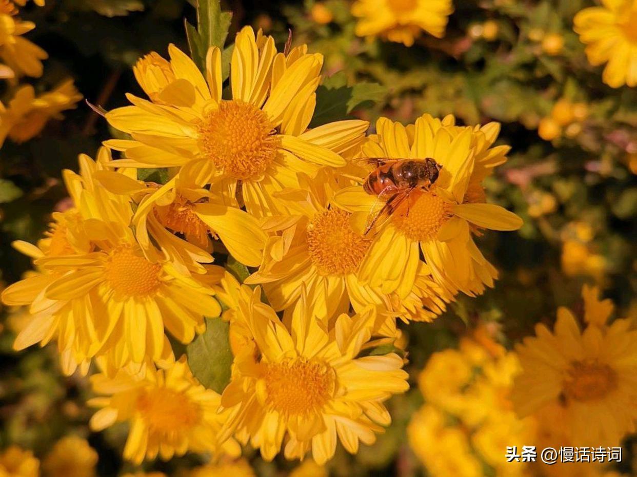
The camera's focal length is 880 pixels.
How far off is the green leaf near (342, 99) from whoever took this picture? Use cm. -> Maybe 15.7 cm.
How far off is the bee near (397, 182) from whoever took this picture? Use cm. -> Maybe 13.9 cm.
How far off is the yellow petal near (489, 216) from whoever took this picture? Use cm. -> Maybe 14.0 cm.
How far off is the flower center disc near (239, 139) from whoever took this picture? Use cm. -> Maybe 14.3 cm.
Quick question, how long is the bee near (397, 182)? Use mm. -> I'd say 15 mm.
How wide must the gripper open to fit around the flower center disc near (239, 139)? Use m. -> Looks like 0.013 m.
